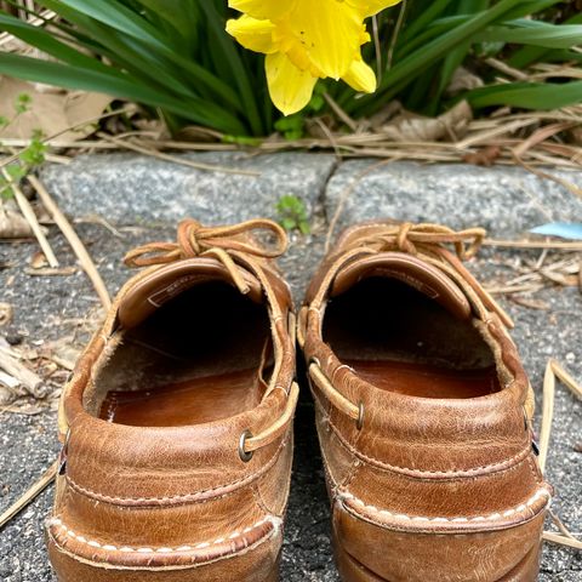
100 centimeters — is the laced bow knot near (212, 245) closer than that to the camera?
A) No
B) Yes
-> B
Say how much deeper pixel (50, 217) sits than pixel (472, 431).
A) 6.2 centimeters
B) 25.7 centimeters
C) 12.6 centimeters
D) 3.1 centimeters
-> B
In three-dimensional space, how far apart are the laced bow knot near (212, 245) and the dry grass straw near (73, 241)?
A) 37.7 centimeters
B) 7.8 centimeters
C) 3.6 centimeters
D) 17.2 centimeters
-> D
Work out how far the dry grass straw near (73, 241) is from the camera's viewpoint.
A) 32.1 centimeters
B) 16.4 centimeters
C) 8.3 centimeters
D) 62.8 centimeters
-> D
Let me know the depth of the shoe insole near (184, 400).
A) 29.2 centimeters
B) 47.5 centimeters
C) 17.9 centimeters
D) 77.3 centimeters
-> B
